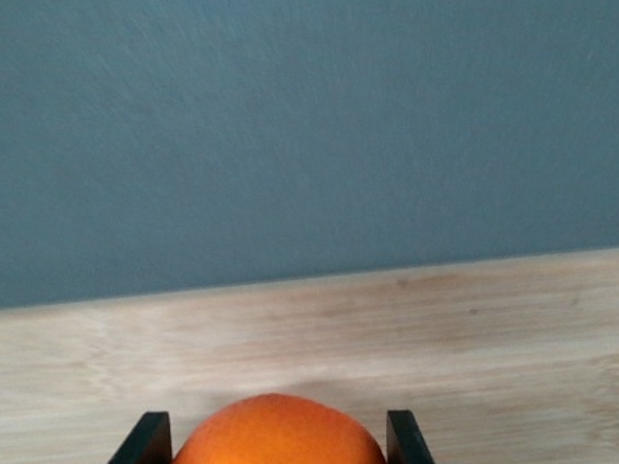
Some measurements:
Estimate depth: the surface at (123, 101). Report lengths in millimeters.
198 millimeters
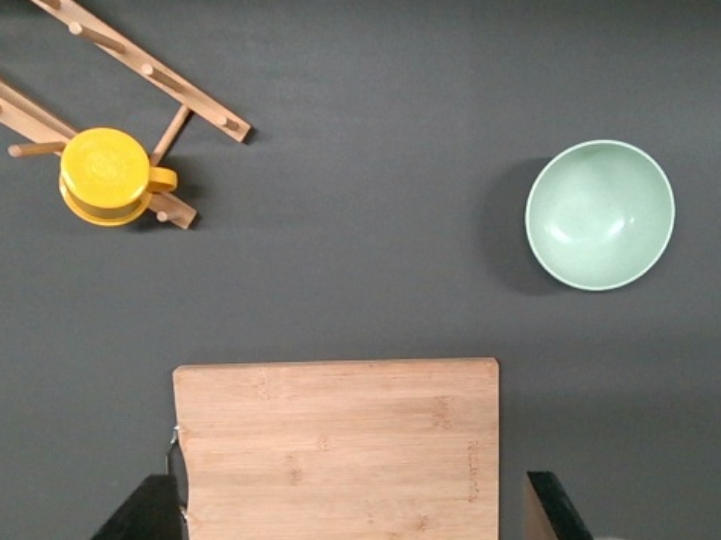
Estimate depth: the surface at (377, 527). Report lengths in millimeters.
617 millimeters
